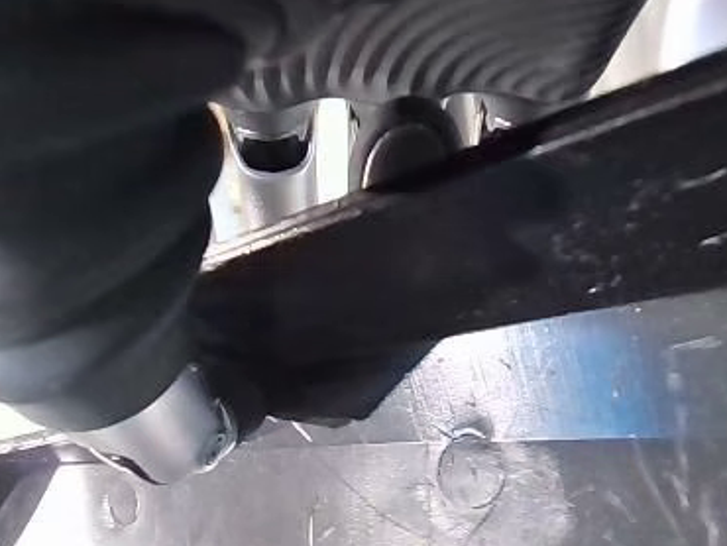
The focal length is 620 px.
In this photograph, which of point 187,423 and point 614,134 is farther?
point 187,423

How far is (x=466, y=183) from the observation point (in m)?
0.080

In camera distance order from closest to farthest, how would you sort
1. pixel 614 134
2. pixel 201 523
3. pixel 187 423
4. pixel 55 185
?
pixel 55 185 → pixel 614 134 → pixel 187 423 → pixel 201 523

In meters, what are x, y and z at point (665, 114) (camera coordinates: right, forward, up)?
(0.031, 0.069, 0.016)

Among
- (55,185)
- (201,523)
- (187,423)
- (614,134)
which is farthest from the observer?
(201,523)

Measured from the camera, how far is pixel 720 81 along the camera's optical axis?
0.066 m

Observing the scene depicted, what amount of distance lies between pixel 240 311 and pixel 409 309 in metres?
0.029

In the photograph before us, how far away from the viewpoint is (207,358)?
10.9 cm

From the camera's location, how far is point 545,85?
8.5 cm

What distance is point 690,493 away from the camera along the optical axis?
0.090 meters

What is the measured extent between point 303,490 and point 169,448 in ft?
0.145

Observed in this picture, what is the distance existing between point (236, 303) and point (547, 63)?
0.189 feet

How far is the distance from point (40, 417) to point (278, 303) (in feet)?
0.135

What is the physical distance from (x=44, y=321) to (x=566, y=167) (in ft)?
0.195

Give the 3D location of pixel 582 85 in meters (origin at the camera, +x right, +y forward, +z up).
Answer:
(0.028, 0.087, 0.024)

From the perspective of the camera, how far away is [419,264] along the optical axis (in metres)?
0.092

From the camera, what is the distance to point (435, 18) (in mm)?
69

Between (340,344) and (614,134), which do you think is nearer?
(614,134)

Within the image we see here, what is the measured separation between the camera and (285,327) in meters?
0.106

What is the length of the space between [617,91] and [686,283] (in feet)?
0.096

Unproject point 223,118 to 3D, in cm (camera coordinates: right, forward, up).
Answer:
(-2.5, 11.5, 2.7)

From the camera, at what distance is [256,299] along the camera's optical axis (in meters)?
0.103
